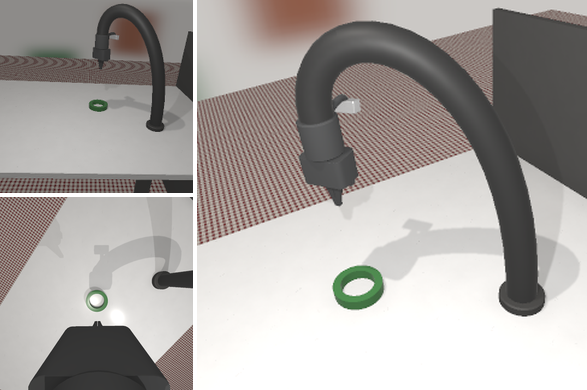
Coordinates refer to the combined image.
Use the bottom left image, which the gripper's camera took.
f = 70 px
Operator: Give me the depth of the point at (184,367). (Unit: centimetres) Answer in JSON.
Robot: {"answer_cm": 144.5}
Operator: So how far away from us is the point at (152,293) in this picture? (Unit: centimetres) Answer in JSON.
Robot: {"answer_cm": 39.1}
Operator: Please report the distance between the lens and the point at (36,278). (Unit: centimetres) Answer in JSON.
Robot: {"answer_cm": 37.7}
Operator: The point at (139,321) and the point at (119,229): which one is nearer to the camera? Answer in JSON.
Robot: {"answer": "point at (119,229)"}
Operator: Work out how far the point at (119,229) is from the point at (34,306). (Unit: centimetres) Answer in JSON.
Robot: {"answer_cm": 57.9}
